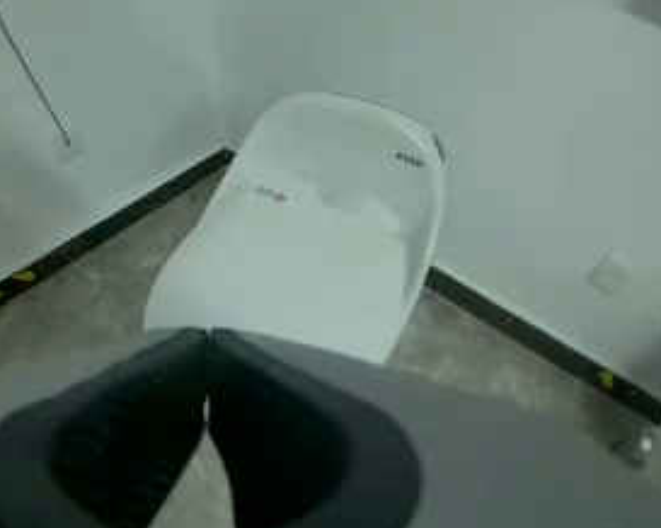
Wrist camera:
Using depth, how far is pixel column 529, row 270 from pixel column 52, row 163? 130.2 centimetres
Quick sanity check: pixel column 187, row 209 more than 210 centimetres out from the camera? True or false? false
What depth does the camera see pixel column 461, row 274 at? 112.7 centimetres
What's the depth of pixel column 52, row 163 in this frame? 77.4 centimetres
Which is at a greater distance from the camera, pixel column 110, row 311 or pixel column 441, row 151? pixel column 110, row 311
